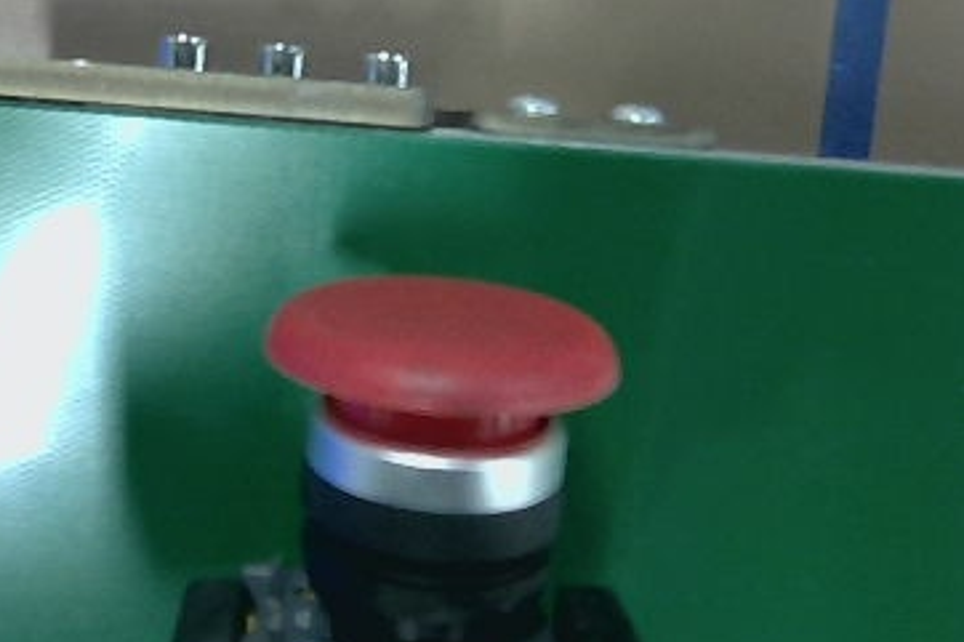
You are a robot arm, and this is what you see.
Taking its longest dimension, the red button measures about 0.04 m.
